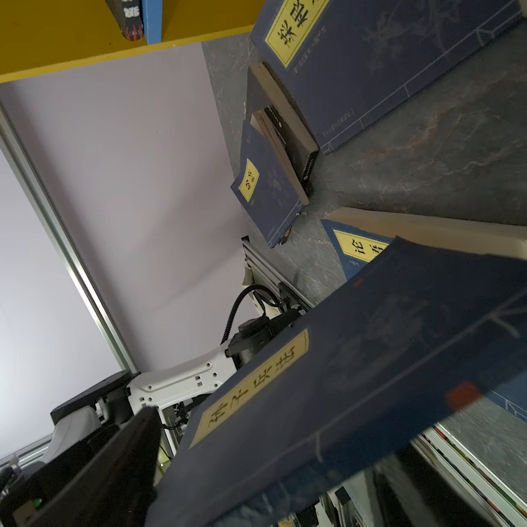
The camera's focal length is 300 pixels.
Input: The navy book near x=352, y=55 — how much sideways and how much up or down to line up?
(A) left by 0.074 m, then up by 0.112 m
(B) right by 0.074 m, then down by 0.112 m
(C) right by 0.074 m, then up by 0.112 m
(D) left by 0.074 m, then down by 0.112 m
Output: (C)
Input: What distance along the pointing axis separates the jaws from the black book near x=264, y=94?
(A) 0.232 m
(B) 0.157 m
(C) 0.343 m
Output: (C)
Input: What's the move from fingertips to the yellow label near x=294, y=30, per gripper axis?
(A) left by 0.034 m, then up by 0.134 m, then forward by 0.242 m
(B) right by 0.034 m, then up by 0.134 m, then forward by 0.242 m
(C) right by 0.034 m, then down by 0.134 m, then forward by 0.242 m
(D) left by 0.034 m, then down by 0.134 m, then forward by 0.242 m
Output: (B)
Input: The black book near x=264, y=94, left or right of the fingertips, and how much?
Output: Right by 0.012 m.
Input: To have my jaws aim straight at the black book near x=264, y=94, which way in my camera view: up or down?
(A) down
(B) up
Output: (B)
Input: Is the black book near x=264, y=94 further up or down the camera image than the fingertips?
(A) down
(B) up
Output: (B)
